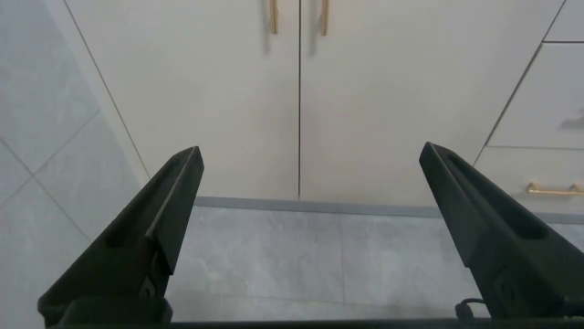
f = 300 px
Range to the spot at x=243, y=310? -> From the viewpoint of this photo, the spot at x=243, y=310 is 28.1 inches away.
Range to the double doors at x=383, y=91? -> From the viewpoint of this photo, the double doors at x=383, y=91 is 22.7 inches away.
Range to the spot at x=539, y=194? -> From the viewpoint of this photo, the spot at x=539, y=194 is 28.3 inches away.
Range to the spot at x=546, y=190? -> From the viewpoint of this photo, the spot at x=546, y=190 is 27.6 inches away.
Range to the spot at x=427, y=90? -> From the viewpoint of this photo, the spot at x=427, y=90 is 22.3 inches away.
